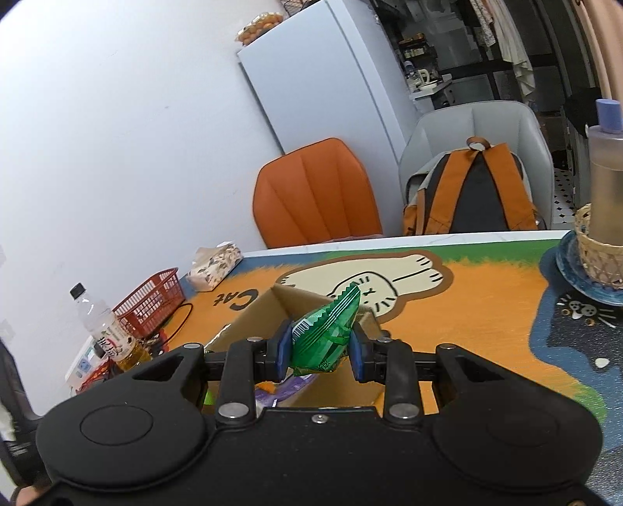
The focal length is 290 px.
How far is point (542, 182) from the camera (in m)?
0.52
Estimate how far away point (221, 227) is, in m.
1.03
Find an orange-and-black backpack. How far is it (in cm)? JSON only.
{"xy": [475, 191], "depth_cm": 61.3}
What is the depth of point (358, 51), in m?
0.84
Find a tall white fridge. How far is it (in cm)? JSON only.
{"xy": [323, 78], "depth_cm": 95.8}
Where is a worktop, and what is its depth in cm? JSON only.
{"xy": [467, 311], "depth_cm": 32.2}
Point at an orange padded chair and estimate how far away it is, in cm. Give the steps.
Position in the image: (315, 195)
Opposite edges: (252, 211), (370, 183)
Apparent size = √((370 - 252)² + (211 - 183)²) = 121 px
True size ≈ 47.1 cm
Depth = focal length · true size / apparent size = 290 · 47.1 / 121 = 112.9 cm
